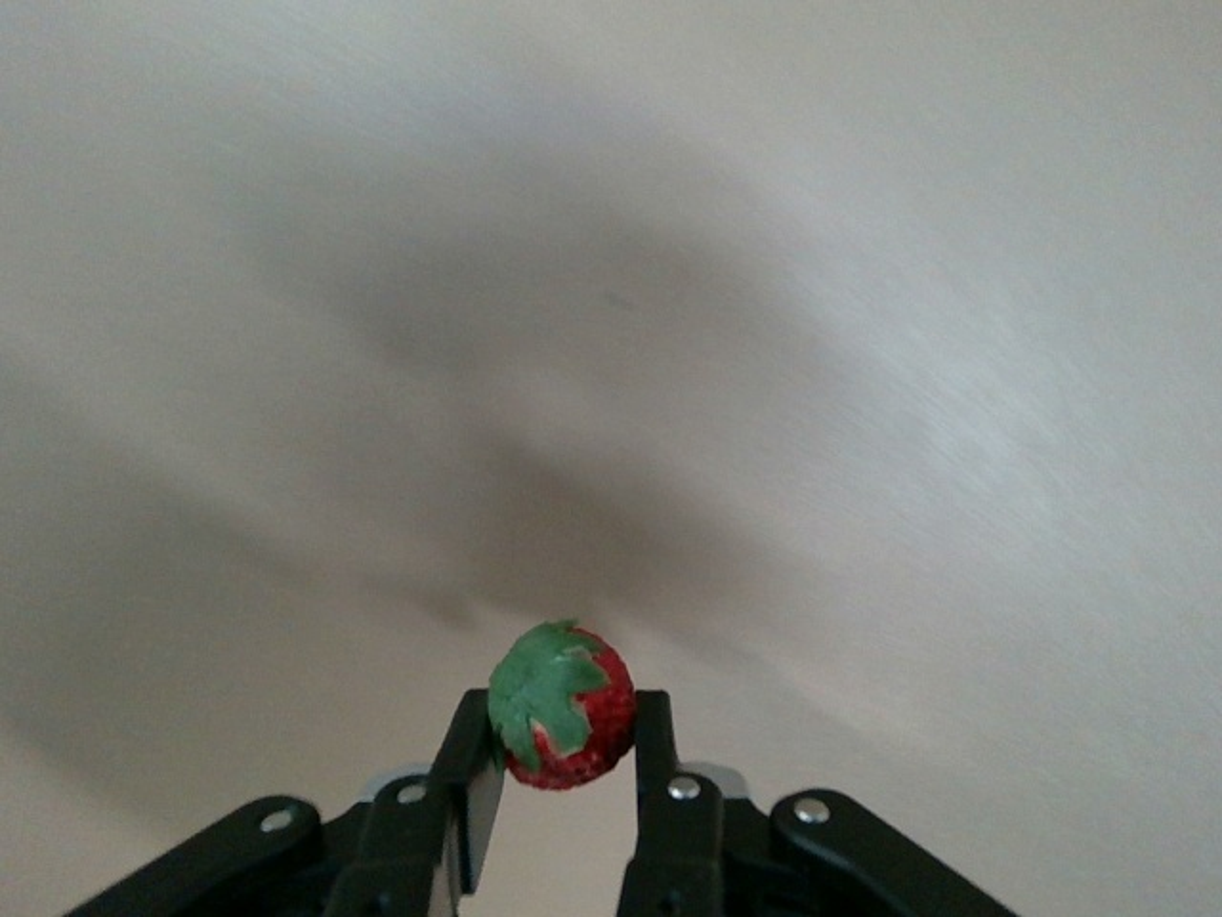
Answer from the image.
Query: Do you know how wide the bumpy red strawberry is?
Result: 2.8 centimetres or so.
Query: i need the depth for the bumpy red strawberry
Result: It's 14.0 centimetres away.
